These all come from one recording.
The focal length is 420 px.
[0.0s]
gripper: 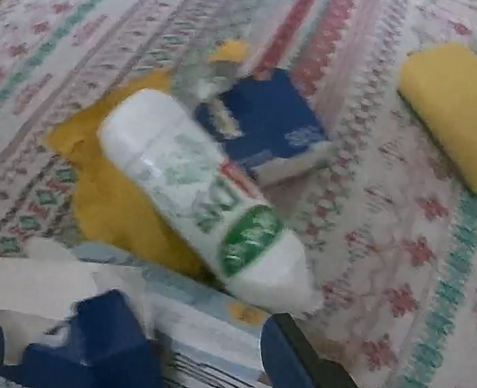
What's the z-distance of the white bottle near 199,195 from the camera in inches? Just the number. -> 6.2
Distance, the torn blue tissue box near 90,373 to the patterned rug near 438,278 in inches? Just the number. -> 6.7
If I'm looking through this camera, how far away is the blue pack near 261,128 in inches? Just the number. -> 8.3
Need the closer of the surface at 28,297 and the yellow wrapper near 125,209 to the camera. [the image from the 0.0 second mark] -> surface at 28,297
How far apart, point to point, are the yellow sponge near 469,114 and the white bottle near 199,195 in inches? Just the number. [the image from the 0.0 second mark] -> 6.4
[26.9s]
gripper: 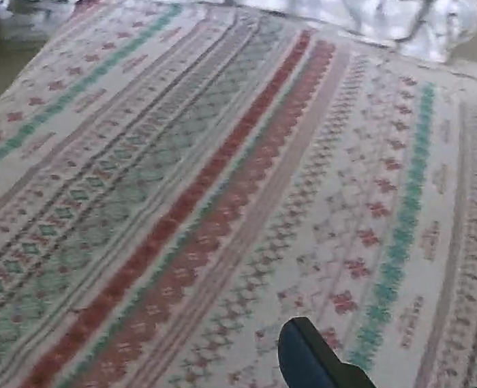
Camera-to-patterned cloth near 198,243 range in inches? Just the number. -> 10.6
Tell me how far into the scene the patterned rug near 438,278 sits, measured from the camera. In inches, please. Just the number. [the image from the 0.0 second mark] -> 7.7
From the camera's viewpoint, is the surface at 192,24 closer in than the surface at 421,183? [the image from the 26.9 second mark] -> No.
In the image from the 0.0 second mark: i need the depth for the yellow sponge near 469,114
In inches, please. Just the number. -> 8.2
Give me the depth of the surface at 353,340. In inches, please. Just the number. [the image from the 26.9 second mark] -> 9.3
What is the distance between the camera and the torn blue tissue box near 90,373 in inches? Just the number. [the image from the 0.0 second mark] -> 4.6
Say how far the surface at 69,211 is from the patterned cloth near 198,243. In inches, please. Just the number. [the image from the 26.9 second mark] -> 3.7
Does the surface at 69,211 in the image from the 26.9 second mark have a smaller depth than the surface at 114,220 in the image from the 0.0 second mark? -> No.
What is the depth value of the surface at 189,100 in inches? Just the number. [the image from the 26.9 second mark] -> 14.5
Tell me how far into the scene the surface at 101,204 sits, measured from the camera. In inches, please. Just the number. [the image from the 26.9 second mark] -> 11.0
